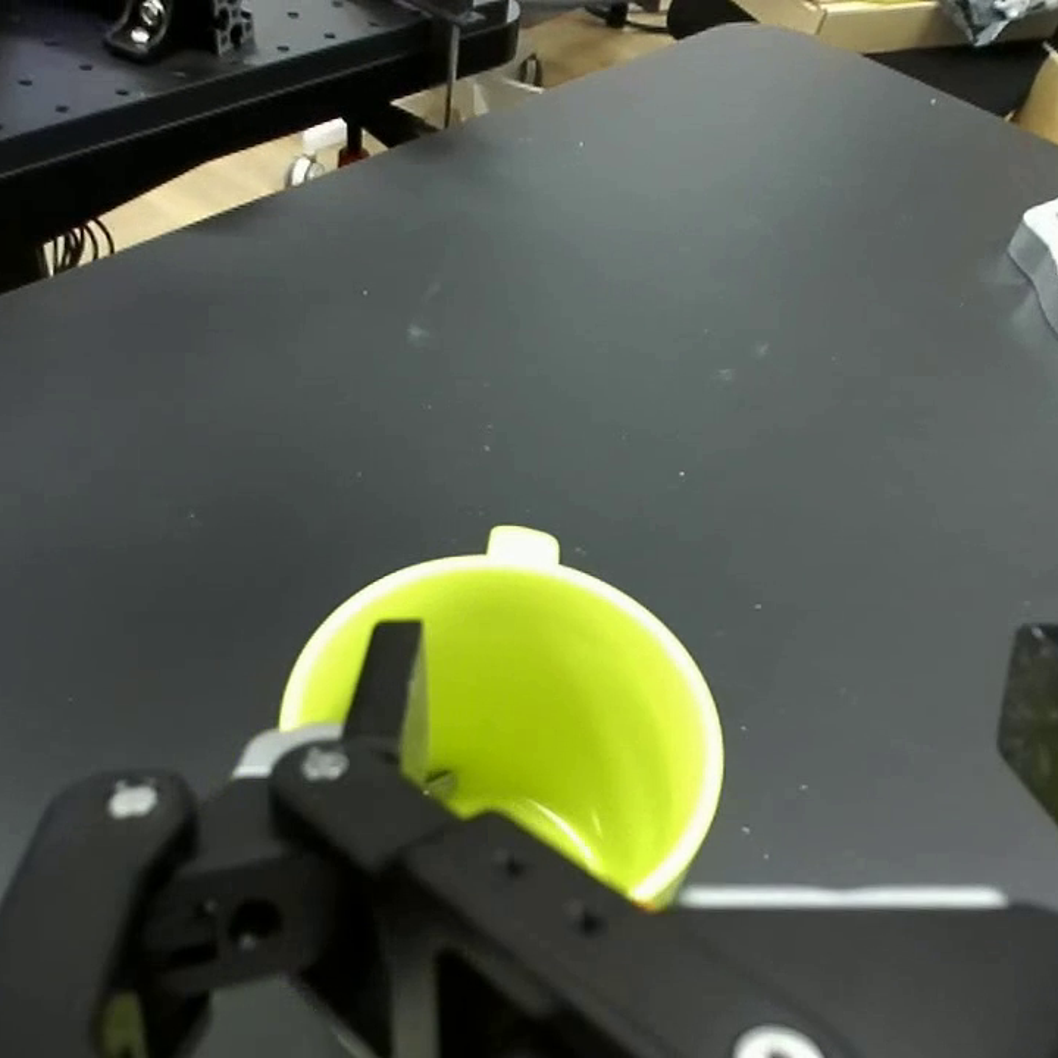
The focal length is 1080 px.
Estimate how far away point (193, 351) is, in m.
0.42
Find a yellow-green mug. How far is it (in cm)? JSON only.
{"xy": [576, 736], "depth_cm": 26.3}
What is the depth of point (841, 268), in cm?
51.9
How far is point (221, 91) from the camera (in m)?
0.51
